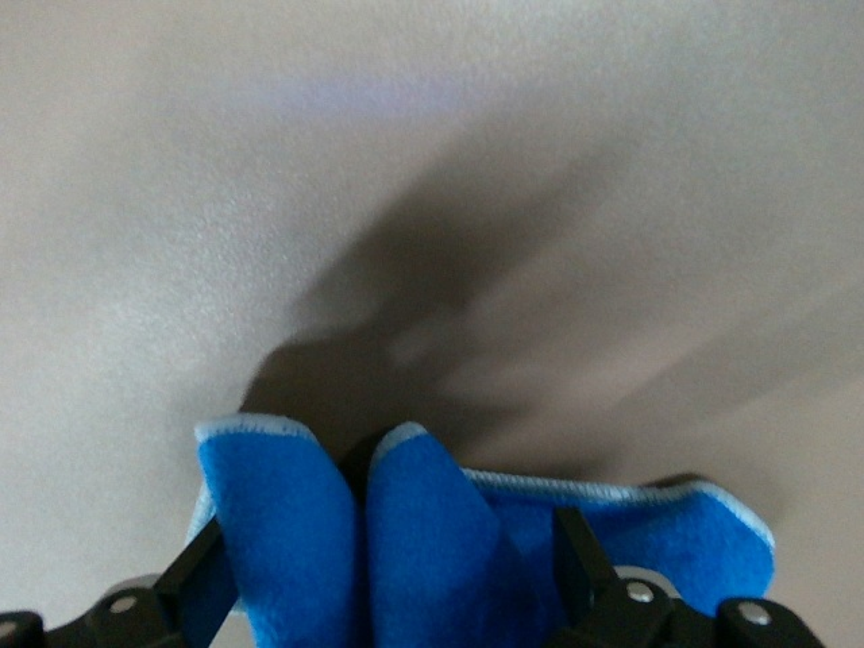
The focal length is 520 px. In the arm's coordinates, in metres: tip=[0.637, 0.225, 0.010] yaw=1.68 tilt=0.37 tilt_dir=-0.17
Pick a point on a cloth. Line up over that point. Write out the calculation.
Cloth: pixel (442, 560)
Where the gripper would land: (400, 516)
Gap right in the image ≈ 0.015 m
Gap up in the image ≈ 0.013 m, after correcting for the viewing angle (in raw pixels, the point is below the landing spot)
Image right, in the arm's axes = (cos(yaw), sin(yaw)) = (cos(1.68), sin(1.68)) = (-0.109, 0.994)
Image up, in the arm's axes = (-sin(yaw), cos(yaw)) = (-0.994, -0.109)
Move = gap right * image right + gap up * image up = 0.015 * (-0.109, 0.994) + 0.013 * (-0.994, -0.109) = (-0.015, 0.013) m
New position = tip + move = (0.637, 0.225) + (-0.015, 0.013) = (0.622, 0.238) m
Length of the move = sqrt((-0.015)^2 + 0.013^2) = 0.01985 m
Already lined up (within 0.02 m)? 0.01985 < 0.02, so yes
